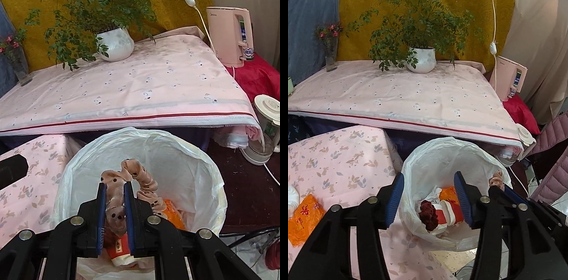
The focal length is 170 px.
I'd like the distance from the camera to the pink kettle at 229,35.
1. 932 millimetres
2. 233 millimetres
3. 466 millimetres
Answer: 3.
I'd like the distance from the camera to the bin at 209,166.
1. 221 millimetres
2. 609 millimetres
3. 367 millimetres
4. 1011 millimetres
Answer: 1.
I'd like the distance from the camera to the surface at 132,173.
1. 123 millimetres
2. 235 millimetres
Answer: 1.
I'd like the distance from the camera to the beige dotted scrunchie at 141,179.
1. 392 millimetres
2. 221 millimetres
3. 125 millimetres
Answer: 3.
